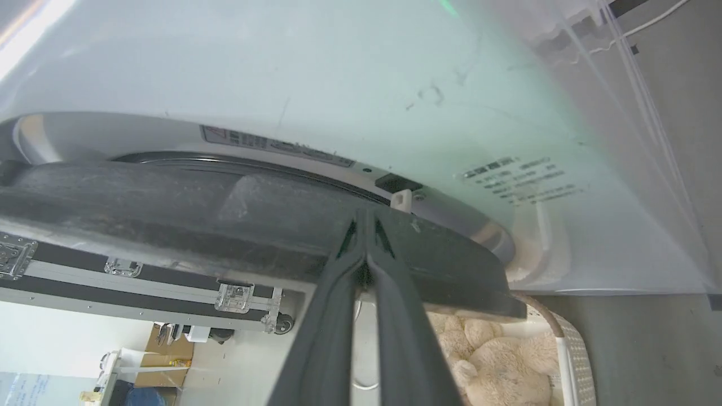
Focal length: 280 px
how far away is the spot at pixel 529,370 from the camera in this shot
41.1 cm

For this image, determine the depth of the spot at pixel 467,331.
51.8 cm

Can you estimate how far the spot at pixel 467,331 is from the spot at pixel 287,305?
94.3 cm

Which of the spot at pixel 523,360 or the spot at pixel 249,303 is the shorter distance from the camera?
The spot at pixel 523,360

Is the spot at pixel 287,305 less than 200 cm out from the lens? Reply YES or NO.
YES

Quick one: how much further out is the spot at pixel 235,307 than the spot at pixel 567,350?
64.4 cm

